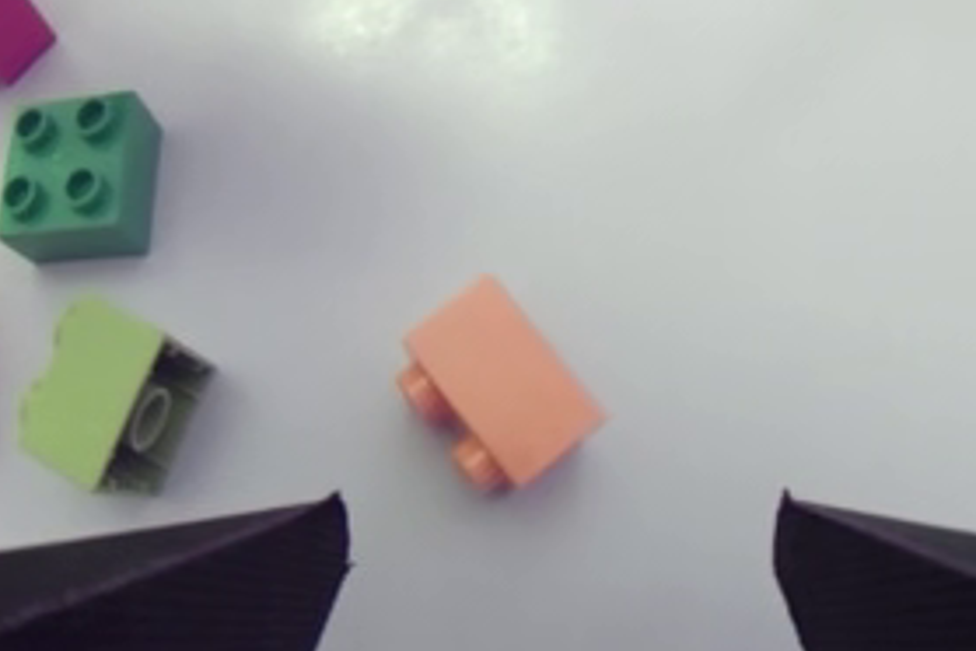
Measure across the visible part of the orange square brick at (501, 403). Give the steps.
Real span ≈ 3.2 cm
Edges: (431, 315), (549, 463)
Apparent span = sqrt((549 - 431)^2 + (463 - 315)^2) = 189 px
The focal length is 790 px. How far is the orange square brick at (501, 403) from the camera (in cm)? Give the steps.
Depth = focal length * real span / apparent span = 790 * 3.2 / 189 = 13.4 cm
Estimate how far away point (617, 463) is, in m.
0.16
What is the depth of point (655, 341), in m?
0.17
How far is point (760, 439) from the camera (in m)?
0.16
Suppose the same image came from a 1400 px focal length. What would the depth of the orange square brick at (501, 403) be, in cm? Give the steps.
Depth = focal length * real span / apparent span = 1400 * 3.2 / 189 = 23.7 cm
